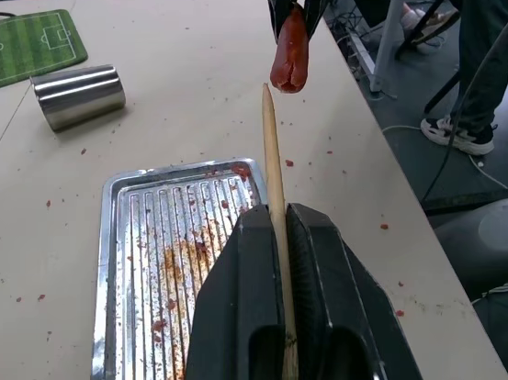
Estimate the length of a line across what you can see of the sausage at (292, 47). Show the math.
Physical size ≈ 1.6 cm
Edges: (277, 44), (308, 51)
Size in pixels = sqrt((308 - 277)^2 + (51 - 44)^2) = 32 px
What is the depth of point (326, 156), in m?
0.330
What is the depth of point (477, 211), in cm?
44.6
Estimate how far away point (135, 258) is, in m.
0.267
